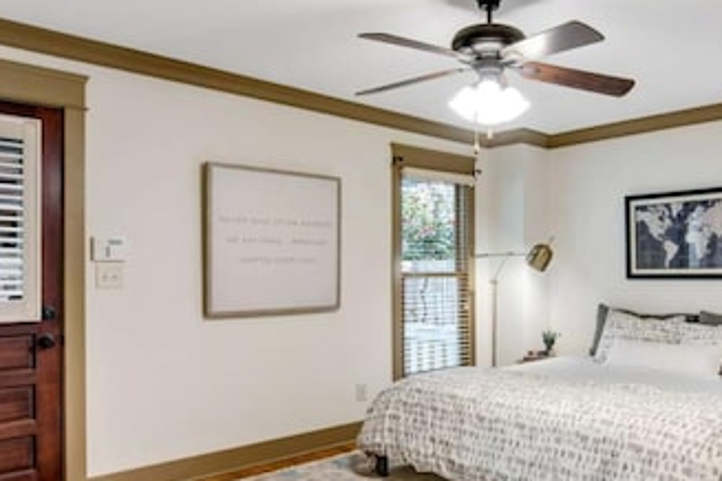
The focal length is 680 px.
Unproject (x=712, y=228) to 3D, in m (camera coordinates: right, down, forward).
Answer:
(2.50, -0.09, 4.49)

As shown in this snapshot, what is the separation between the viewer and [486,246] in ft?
18.6

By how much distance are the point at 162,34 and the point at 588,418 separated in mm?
2817

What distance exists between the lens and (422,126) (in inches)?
208

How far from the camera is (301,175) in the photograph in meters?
4.67

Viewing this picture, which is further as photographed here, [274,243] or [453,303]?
[453,303]

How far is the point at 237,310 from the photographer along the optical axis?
4.38 m

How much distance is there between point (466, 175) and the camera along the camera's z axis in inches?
221

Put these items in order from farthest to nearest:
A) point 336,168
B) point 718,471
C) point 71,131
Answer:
1. point 336,168
2. point 71,131
3. point 718,471

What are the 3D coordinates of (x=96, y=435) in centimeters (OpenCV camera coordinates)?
(-137, 105, 390)

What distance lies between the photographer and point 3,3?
345 cm

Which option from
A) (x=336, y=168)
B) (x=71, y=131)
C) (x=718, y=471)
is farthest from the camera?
(x=336, y=168)

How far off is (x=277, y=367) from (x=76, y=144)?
174 centimetres

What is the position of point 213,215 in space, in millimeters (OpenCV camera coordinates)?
(-842, -143, 4299)

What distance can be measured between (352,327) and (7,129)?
2316 millimetres

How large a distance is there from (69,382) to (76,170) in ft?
3.60

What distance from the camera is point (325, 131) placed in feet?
15.9

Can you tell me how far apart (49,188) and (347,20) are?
1756mm

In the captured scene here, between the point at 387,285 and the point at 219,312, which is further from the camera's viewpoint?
the point at 387,285

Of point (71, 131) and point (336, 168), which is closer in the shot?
point (71, 131)

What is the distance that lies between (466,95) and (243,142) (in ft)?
6.27

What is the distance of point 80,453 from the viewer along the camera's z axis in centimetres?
384

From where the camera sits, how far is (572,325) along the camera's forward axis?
17.9 feet
